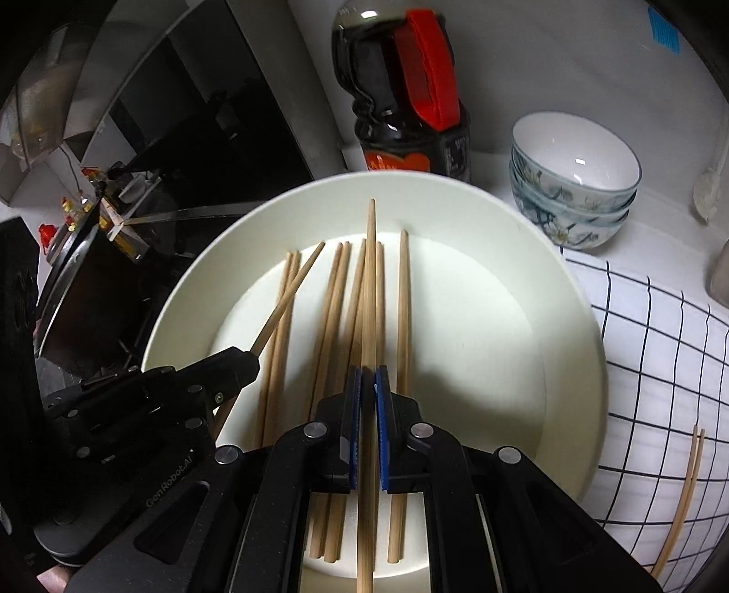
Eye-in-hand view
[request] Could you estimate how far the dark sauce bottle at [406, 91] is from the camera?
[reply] Roughly 16.0 cm from the viewpoint.
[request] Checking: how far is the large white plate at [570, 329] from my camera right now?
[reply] It's 11.8 cm away.
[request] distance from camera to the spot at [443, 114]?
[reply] Approximately 15.9 cm.
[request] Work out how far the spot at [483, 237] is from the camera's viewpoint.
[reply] Maybe 17.6 cm.
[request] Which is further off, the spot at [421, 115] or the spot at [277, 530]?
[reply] I think the spot at [421, 115].
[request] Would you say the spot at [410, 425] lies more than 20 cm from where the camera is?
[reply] no
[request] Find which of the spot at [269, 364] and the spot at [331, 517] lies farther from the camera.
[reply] I think the spot at [269, 364].
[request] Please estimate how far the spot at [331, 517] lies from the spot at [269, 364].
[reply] It's about 11.7 cm.
